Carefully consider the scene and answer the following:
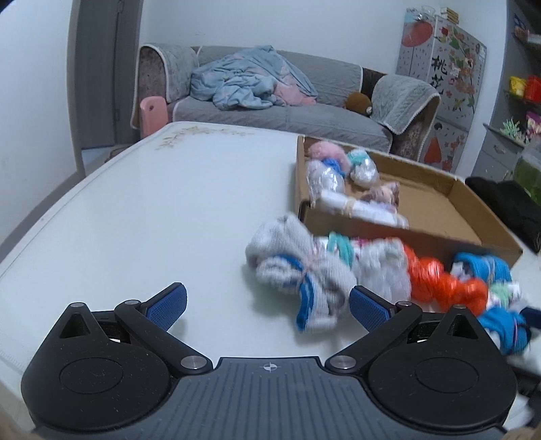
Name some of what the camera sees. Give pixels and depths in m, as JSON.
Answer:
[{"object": "box", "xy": [440, 242], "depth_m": 0.213}]

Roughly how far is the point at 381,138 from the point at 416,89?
352 mm

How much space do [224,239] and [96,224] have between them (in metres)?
0.147

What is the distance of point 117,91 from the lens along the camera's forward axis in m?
1.509

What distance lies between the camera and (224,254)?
8.81 inches

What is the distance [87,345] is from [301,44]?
197.5 centimetres

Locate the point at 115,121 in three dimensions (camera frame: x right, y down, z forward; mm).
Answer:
(-1262, -882, 1652)

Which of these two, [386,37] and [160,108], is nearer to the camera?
[160,108]

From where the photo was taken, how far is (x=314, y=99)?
59.56 inches

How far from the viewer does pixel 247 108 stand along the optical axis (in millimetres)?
1162

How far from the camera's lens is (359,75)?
1.469 m

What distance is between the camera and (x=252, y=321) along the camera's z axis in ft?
0.567

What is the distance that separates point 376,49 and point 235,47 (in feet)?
3.469

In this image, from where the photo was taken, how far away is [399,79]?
3.783ft

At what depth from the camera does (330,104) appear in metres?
1.565

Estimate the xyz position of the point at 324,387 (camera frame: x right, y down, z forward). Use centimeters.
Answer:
(1.3, 3.6, 4.9)

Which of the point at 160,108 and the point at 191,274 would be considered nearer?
the point at 191,274

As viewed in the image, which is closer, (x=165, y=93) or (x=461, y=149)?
(x=165, y=93)
